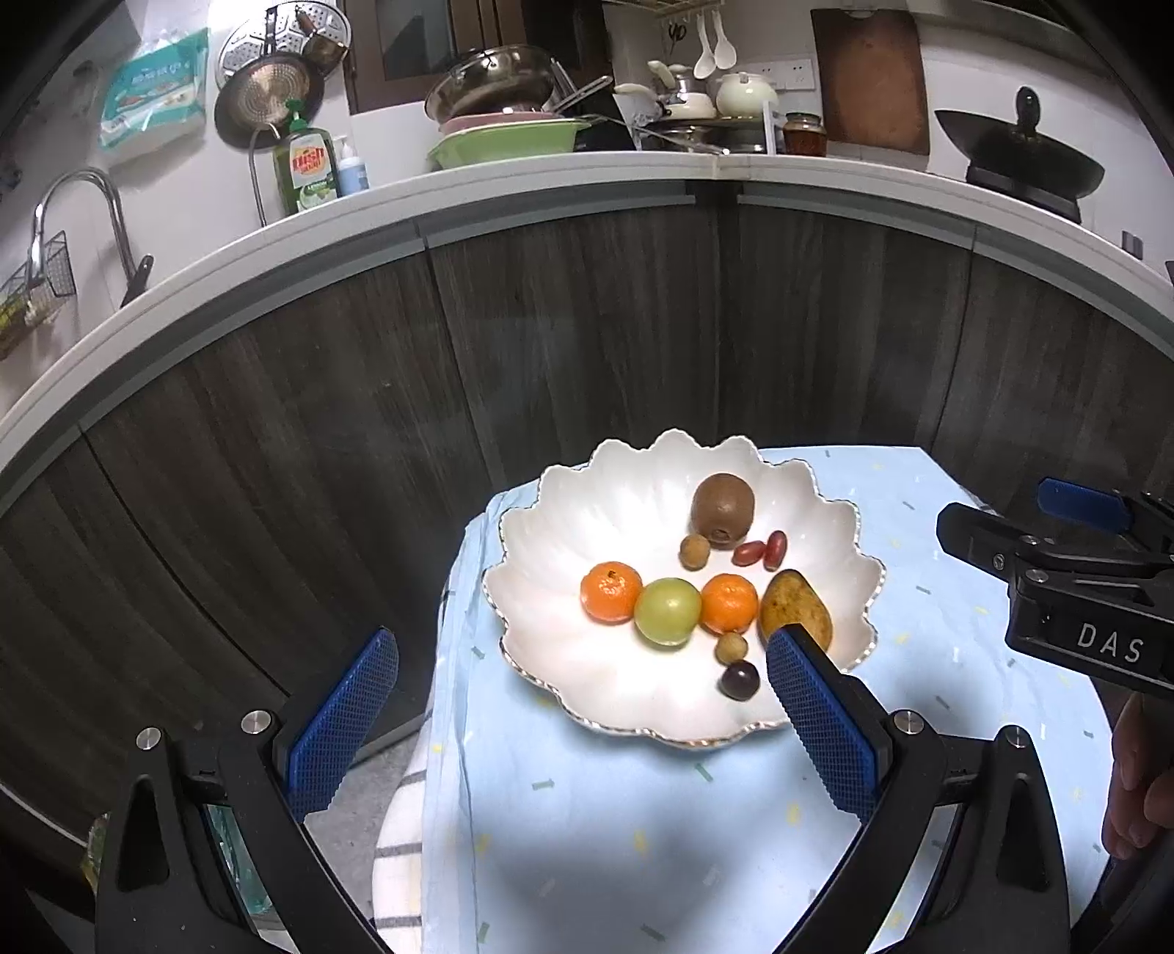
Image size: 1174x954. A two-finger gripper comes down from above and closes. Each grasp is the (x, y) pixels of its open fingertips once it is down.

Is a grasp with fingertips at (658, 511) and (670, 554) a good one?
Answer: No

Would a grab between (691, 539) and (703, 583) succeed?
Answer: Yes

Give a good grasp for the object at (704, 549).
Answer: [[665, 562], [721, 561]]

